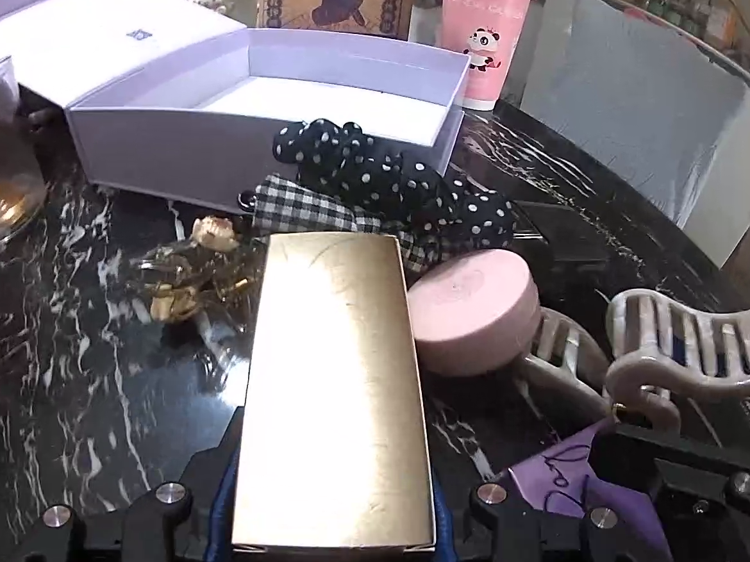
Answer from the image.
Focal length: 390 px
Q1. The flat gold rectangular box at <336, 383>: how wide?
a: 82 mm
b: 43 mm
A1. b

